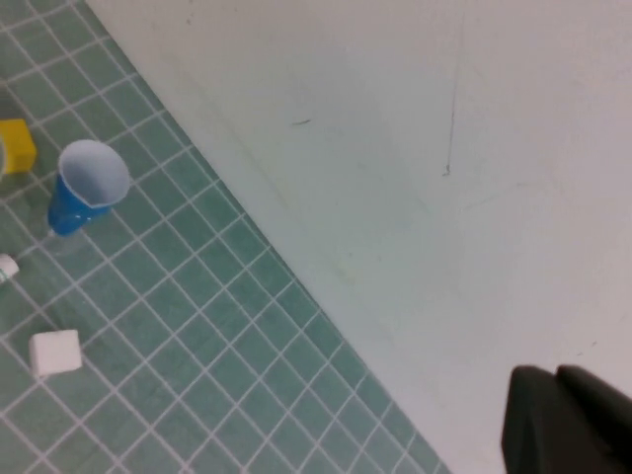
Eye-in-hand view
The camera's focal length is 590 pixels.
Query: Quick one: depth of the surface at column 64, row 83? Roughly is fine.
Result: 64 centimetres
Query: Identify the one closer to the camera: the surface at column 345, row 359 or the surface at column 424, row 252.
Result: the surface at column 424, row 252
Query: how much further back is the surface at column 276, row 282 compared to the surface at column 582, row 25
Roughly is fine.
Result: 30 centimetres
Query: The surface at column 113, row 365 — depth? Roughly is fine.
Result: 57 centimetres
